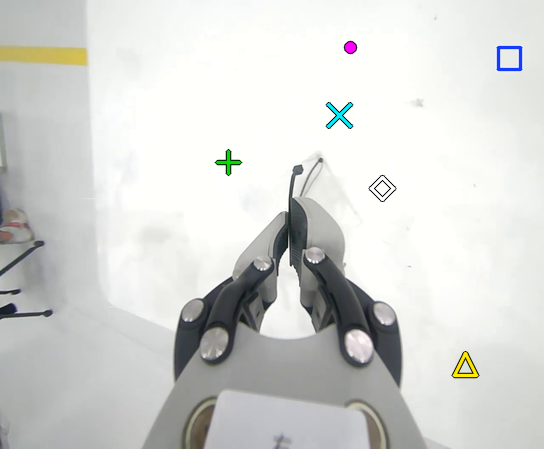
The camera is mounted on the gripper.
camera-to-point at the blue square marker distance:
18.1 centimetres
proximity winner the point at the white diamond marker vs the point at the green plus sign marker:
the point at the white diamond marker
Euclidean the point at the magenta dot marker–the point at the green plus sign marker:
20.7 centimetres
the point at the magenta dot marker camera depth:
22.0 centimetres
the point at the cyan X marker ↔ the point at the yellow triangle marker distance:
33.3 centimetres
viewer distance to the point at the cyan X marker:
23.0 centimetres
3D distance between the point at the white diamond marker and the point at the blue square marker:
16.5 centimetres
